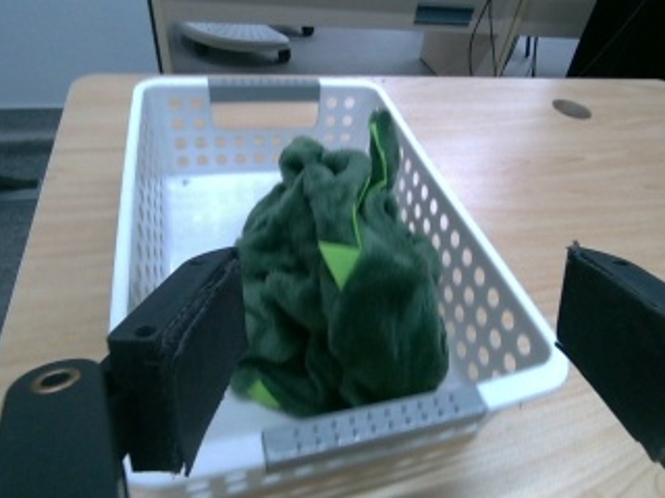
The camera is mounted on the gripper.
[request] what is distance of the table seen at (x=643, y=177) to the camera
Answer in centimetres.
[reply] 43.7 centimetres.
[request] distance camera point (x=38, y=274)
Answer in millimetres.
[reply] 274 millimetres.
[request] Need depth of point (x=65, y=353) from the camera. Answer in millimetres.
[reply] 240 millimetres.
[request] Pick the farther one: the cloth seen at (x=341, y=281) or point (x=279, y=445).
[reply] The cloth seen at (x=341, y=281).
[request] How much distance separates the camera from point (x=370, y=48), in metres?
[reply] 2.020 metres.
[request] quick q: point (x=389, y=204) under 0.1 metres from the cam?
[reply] No.
